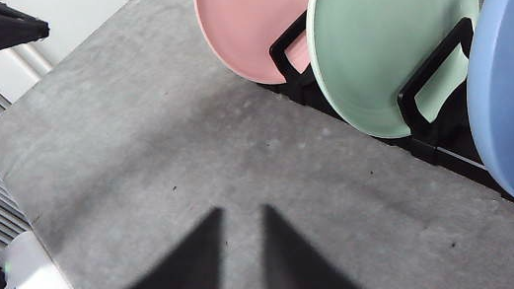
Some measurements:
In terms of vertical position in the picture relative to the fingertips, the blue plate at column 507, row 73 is further up.
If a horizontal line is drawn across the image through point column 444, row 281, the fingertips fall above it.
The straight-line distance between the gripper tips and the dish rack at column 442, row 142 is 12.7 inches.
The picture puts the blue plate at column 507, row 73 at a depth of 10.8 inches.
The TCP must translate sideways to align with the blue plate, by 6.4 inches to the right.
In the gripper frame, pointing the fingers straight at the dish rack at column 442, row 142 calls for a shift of 7.0 inches to the right and 3.7 inches down.
